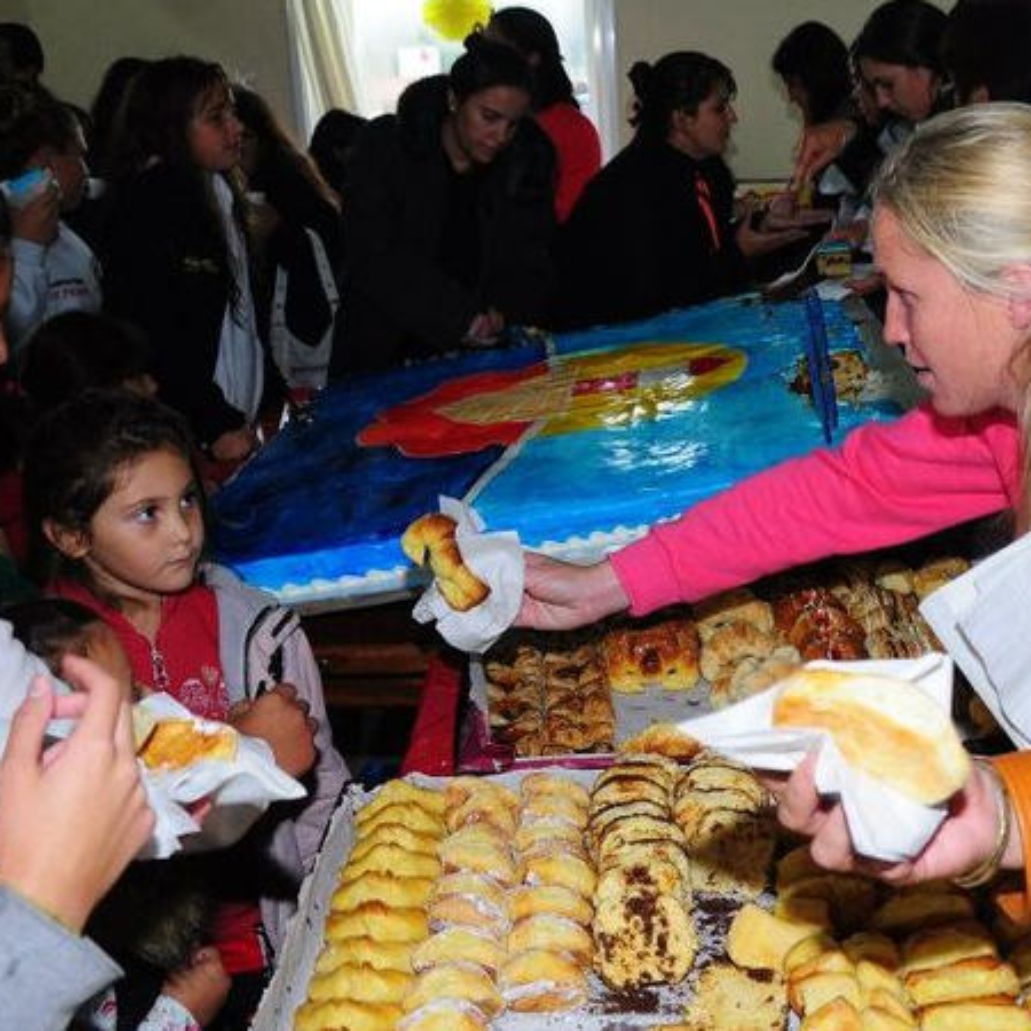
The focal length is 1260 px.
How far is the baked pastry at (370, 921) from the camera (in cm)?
215.8
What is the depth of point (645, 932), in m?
2.070
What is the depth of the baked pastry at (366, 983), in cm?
202.1
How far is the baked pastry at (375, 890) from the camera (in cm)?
222.7
